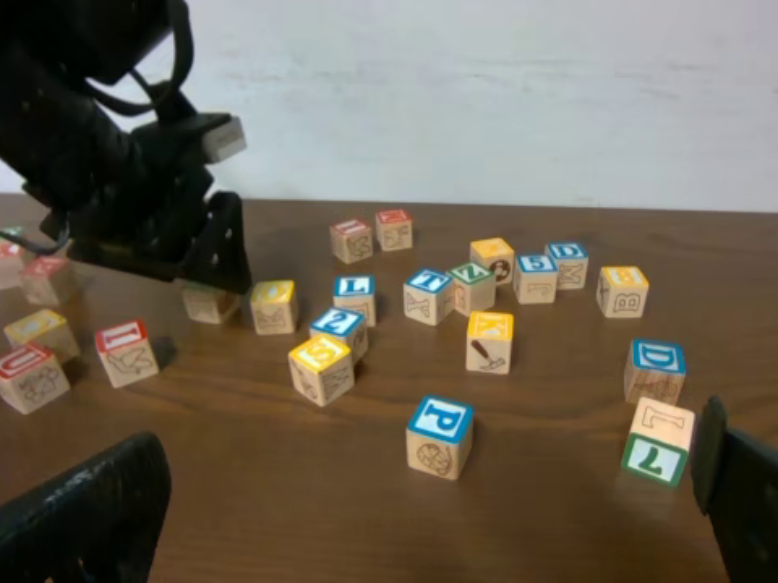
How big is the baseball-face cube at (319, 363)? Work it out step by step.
Physical size ≈ 4.1 cm
Endpoints: (306, 341), (338, 395)
Size in pixels = √((338 − 306)² + (395 − 341)²) = 63 px
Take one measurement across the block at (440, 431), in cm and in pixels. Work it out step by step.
Physical size ≈ 4.0 cm
Endpoints: (430, 473), (448, 400)
Size in pixels = √((448 − 430)² + (473 − 400)²) = 75 px
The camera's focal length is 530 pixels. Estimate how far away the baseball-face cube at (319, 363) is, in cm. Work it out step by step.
Distance from the camera = focal length × physical size ÷ size in pixels = 530 × 4.1 ÷ 63 = 34.5 cm
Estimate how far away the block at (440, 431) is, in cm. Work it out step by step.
Distance from the camera = focal length × physical size ÷ size in pixels = 530 × 4.0 ÷ 75 = 28.3 cm
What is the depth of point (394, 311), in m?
0.432
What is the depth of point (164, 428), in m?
0.324
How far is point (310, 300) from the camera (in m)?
0.447
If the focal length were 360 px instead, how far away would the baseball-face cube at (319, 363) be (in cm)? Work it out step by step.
Distance from the camera = focal length × physical size ÷ size in pixels = 360 × 4.1 ÷ 63 = 23.4 cm
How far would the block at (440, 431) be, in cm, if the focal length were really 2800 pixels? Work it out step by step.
Distance from the camera = focal length × physical size ÷ size in pixels = 2800 × 4.0 ÷ 75 = 149.3 cm
